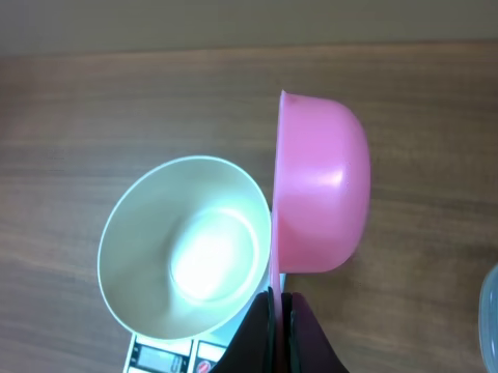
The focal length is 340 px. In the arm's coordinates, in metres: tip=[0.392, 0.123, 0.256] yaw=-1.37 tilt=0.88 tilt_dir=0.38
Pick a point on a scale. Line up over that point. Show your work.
Scale: at (182, 355)
Where the gripper would land: (338, 333)
Offset right in the image ≈ -0.157 m
Offset up in the image ≈ -0.022 m
Image right, in the arm's axes = (cos(yaw), sin(yaw)) = (cos(-1.37), sin(-1.37)) = (0.199, -0.980)
Image up, in the arm's axes = (-sin(yaw), cos(yaw)) = (0.980, 0.199)
Move = offset right × image right + offset up × image up = -0.157 × (0.199, -0.980) + (-0.022) × (0.980, 0.199) = (-0.053, 0.149) m
Target = tip + move = (0.392, 0.123) + (-0.053, 0.149) = (0.339, 0.272) m
Distance to move = √((-0.053)² + 0.149²) = 0.158 m
Lined up before the move (within 0.02 m)? 0.158 ≥ 0.02, so no
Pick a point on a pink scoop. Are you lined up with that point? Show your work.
Pink scoop: at (322, 159)
Where the gripper would land: (338, 333)
Offset right in the image ≈ 0.015 m (as if seen from straight overhead; perspective puts the point's pixel left of the landing spot)
Offset up in the image ≈ 0.039 m
Image right, in the arm's axes = (cos(yaw), sin(yaw)) = (cos(-1.37), sin(-1.37)) = (0.199, -0.980)
Image up, in the arm's axes = (-sin(yaw), cos(yaw)) = (0.980, 0.199)
Move = offset right × image right + offset up × image up = 0.015 × (0.199, -0.980) + 0.039 × (0.980, 0.199) = (0.041, -0.007) m
Target = tip + move = (0.392, 0.123) + (0.041, -0.007) = (0.433, 0.116) m
Distance to move = √(0.041² + (-0.007)²) = 0.042 m
Lined up (within 0.02 m)? 0.042 ≥ 0.02, so no
